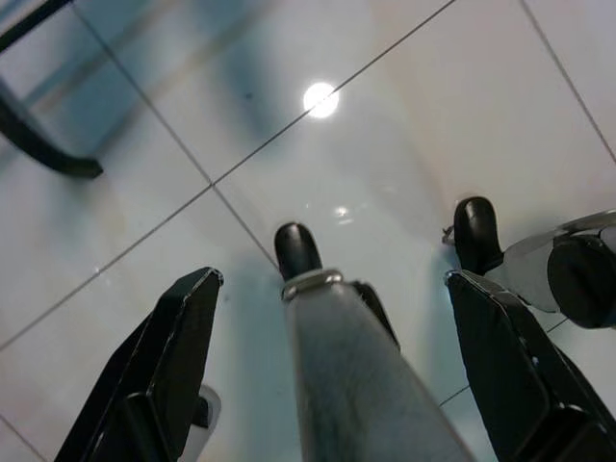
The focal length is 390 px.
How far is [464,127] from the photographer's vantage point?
62.2 cm

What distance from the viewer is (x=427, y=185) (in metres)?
0.63

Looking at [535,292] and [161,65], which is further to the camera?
[161,65]

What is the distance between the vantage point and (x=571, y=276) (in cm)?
36.2

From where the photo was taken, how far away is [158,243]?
640 mm

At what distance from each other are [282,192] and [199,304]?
53.6 centimetres

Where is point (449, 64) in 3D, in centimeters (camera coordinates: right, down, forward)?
(21.8, -25.9, 60.9)

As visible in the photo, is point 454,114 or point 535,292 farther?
point 454,114

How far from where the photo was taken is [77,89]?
0.62 meters

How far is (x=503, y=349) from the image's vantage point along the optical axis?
8.3cm

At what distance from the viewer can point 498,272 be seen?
1.822ft

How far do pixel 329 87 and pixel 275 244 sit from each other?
0.884ft

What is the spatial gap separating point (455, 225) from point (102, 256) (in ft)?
1.93

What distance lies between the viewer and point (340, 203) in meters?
0.63

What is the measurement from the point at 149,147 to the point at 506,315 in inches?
25.01

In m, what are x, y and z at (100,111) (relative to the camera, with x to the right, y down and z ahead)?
(-0.334, -0.188, 0.617)

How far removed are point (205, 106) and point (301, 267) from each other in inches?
11.61

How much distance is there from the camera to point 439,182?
63.3cm

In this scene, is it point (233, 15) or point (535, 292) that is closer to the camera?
point (535, 292)

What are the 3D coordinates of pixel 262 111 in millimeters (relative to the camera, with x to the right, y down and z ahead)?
(-76, -187, 615)

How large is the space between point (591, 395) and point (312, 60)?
607mm
